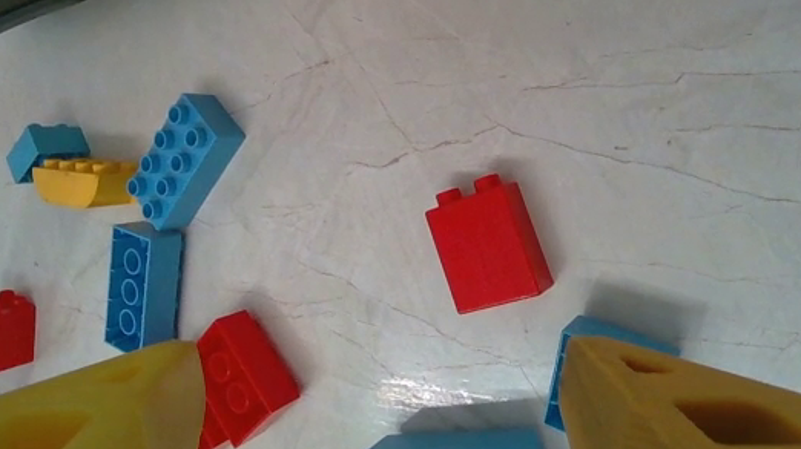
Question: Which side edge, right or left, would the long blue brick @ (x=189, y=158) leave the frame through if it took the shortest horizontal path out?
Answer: Left.

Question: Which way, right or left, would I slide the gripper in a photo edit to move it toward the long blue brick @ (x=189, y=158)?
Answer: Left.

